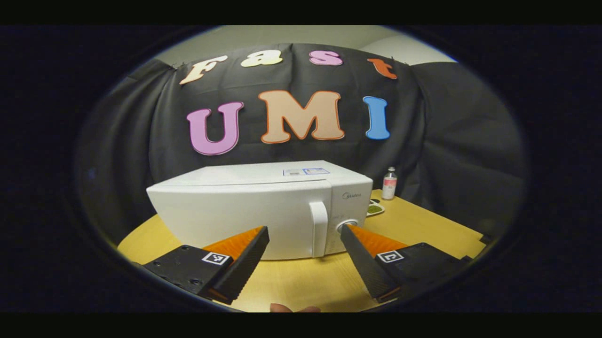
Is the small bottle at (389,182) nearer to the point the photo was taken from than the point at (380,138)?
yes
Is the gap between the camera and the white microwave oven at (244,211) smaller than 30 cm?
yes
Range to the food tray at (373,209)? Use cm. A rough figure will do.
roughly 53 cm
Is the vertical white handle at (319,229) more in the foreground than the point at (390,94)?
yes
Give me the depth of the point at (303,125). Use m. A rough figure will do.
roughly 0.62 m
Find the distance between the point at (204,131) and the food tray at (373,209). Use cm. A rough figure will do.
roughly 82 cm
